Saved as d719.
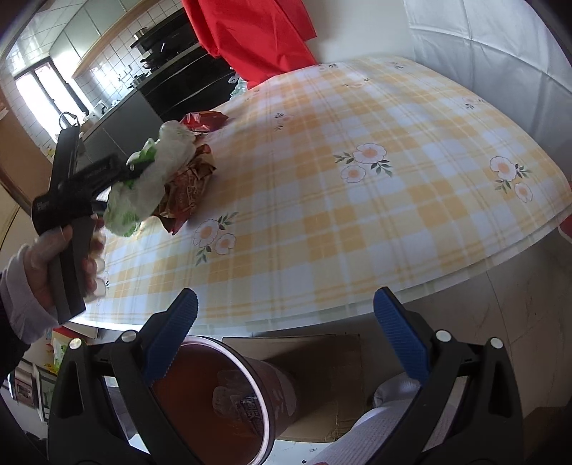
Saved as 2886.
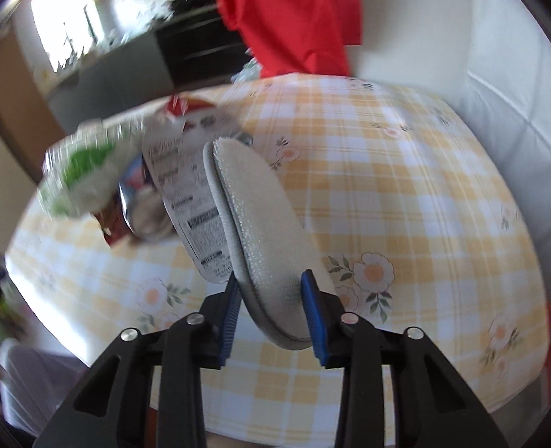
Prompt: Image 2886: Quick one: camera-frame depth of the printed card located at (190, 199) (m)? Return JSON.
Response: {"estimate_m": 0.187}

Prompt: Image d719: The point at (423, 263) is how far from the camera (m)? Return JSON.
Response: {"estimate_m": 0.146}

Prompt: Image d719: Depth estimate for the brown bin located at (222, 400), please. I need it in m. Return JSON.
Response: {"estimate_m": 0.356}

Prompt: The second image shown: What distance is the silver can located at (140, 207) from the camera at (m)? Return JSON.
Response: {"estimate_m": 0.176}

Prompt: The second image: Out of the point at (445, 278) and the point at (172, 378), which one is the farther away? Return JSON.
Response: {"estimate": "point at (445, 278)"}

